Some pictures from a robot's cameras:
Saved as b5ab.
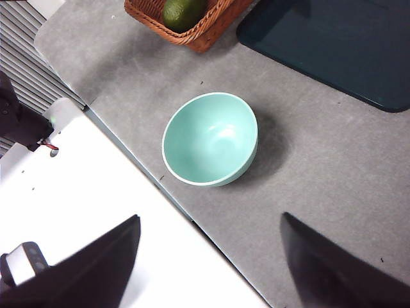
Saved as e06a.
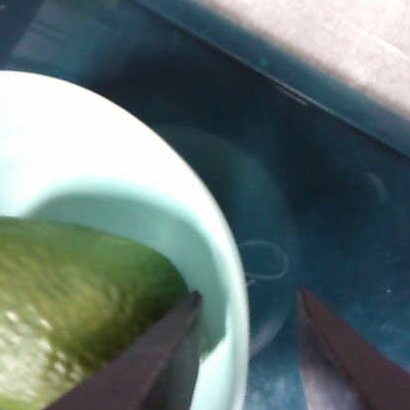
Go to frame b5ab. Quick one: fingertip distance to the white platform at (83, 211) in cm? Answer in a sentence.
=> I'd put it at 36.6 centimeters.
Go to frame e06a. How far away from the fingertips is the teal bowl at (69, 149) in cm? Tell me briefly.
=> 6.9 centimeters, roughly.
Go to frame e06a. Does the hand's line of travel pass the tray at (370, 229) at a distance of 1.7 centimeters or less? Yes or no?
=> no
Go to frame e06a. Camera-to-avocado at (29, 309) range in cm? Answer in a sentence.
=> The camera is 11.1 centimeters from the avocado at (29, 309).
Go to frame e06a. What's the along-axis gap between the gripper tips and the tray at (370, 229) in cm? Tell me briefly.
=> 2.9 centimeters in the pointing direction.
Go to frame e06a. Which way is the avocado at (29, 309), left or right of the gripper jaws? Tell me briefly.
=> Left, as far as I can tell.
